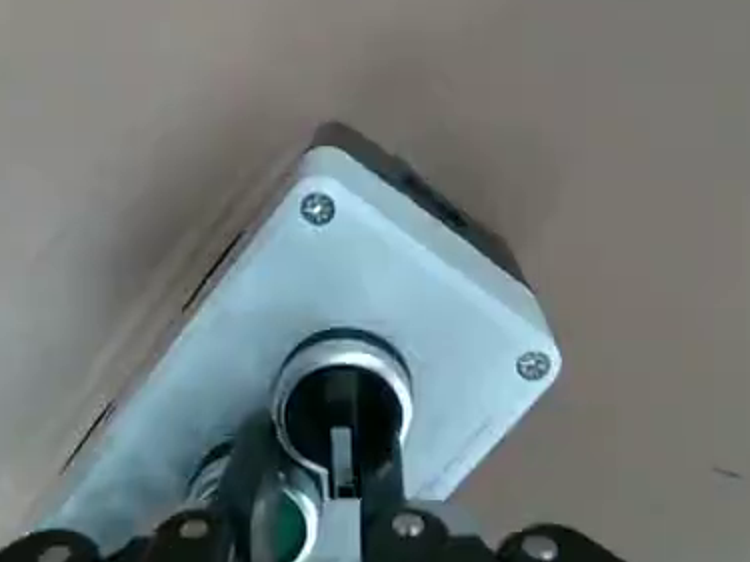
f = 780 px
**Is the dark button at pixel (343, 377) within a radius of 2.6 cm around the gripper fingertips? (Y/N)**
Y

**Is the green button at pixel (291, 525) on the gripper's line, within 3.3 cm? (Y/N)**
Y

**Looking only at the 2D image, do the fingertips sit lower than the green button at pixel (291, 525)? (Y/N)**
N

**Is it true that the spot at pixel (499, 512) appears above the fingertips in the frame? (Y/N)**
N

